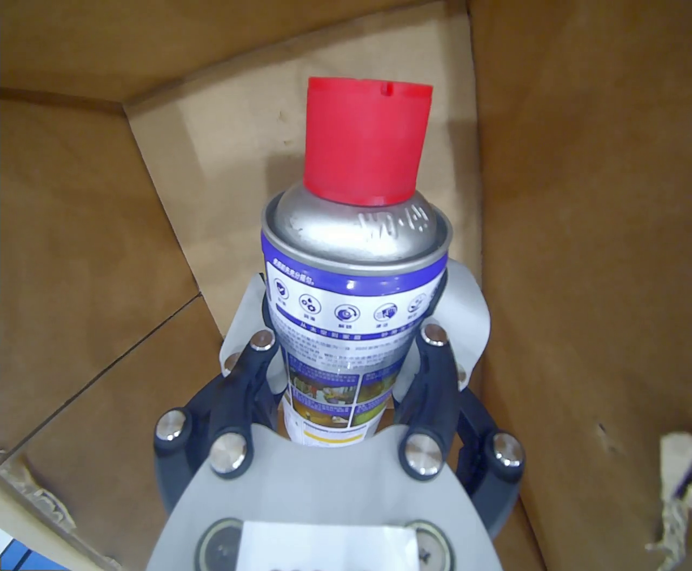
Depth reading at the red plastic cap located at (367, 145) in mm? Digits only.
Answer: 63
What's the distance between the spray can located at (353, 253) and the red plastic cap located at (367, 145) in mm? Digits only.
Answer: 27
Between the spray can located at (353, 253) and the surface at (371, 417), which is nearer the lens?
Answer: spray can located at (353, 253)
